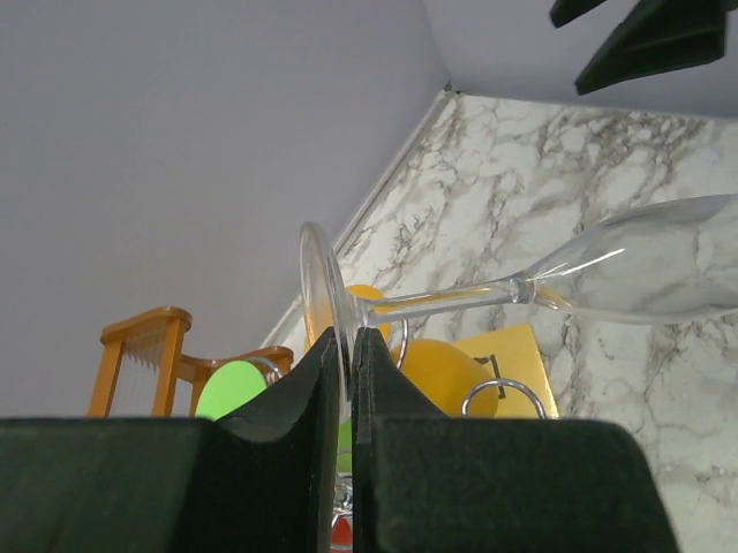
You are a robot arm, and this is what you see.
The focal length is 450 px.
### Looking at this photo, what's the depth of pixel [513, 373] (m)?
Looks like 0.573 metres.

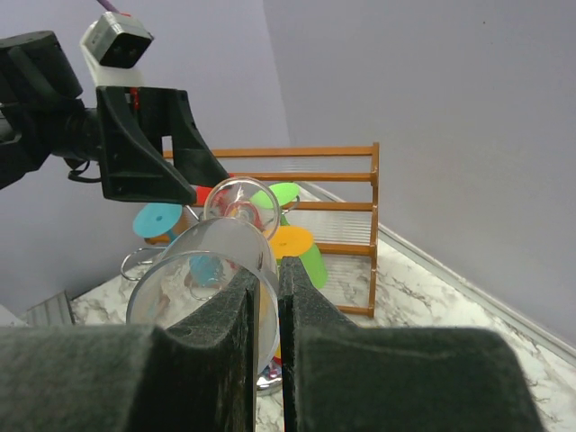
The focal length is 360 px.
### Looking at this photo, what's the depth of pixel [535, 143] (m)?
Looks like 0.522 metres.

